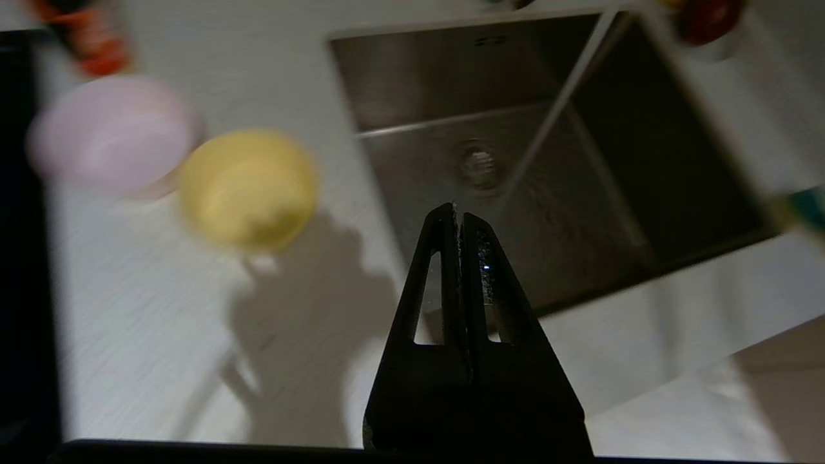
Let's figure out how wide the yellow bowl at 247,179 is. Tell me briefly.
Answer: Around 13.0 cm, I'd say.
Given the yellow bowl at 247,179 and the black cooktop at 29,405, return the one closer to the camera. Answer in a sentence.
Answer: The black cooktop is nearer the lens.
